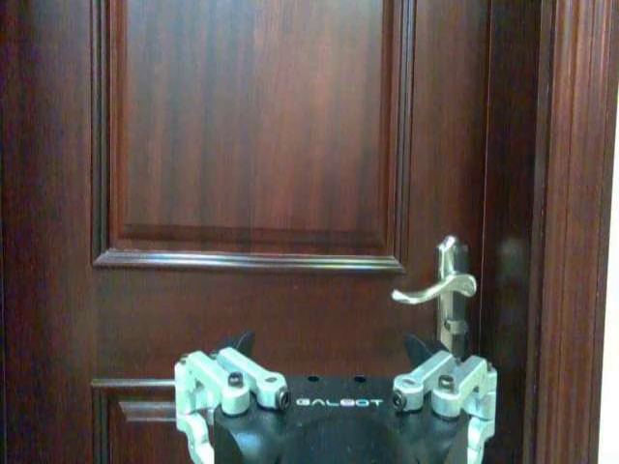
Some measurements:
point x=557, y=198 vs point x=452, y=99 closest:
Point x=557, y=198.
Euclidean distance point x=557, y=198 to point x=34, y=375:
686 millimetres.
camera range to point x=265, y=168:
446 millimetres.
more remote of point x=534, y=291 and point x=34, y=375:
Point x=34, y=375.
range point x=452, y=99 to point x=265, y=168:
278 millimetres.
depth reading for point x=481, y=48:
449 millimetres.
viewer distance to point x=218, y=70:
436 millimetres.
